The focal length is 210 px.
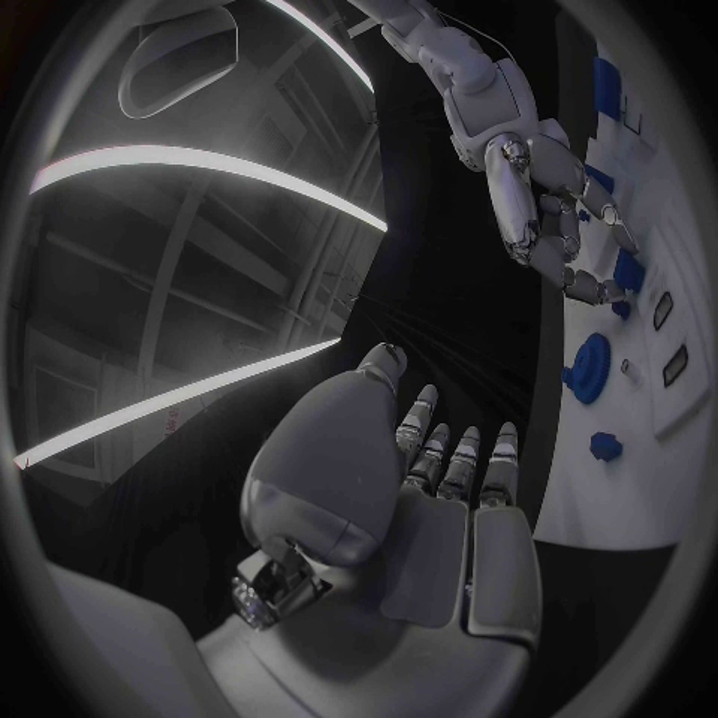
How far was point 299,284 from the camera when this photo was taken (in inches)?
107.04

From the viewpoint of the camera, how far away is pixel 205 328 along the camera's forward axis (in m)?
1.97

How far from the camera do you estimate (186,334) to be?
1786 millimetres

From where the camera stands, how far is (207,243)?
156.6 cm

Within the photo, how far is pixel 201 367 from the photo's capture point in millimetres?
2056

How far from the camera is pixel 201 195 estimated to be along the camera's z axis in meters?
1.24

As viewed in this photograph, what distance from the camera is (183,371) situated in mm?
1863

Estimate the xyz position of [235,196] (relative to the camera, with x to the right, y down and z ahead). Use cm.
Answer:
(-148.2, -151.7, 178.8)

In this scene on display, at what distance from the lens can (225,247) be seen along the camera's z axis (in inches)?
69.18

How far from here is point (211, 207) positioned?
5.224ft
